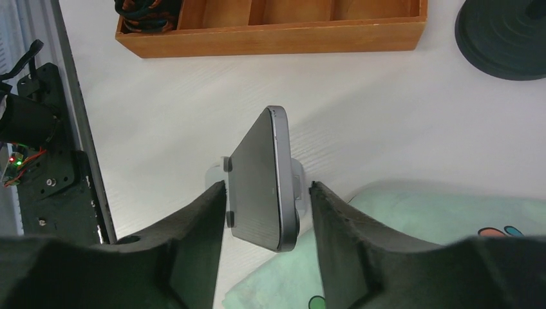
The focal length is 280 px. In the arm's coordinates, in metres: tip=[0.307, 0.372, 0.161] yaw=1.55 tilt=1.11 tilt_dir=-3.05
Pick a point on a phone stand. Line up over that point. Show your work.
Phone stand: pixel (217, 173)
Where the gripper would land: (268, 186)
Offset right in the image ≈ -0.096 m
Offset up in the image ≈ 0.032 m
Image right, in the arm's axes = (cos(yaw), sin(yaw)) = (cos(1.55), sin(1.55)) = (0.021, 1.000)
Image up, in the arm's axes = (-sin(yaw), cos(yaw)) = (-1.000, 0.021)
Move = offset right * image right + offset up * image up = -0.096 * (0.021, 1.000) + 0.032 * (-1.000, 0.021) = (-0.034, -0.095) m
Goal = tip + move = (0.307, 0.372) + (-0.034, -0.095) = (0.273, 0.277) m
Distance to move = sqrt((-0.034)^2 + (-0.095)^2) = 0.101 m
Lined up already (within 0.02 m)? 0.101 >= 0.02, so no
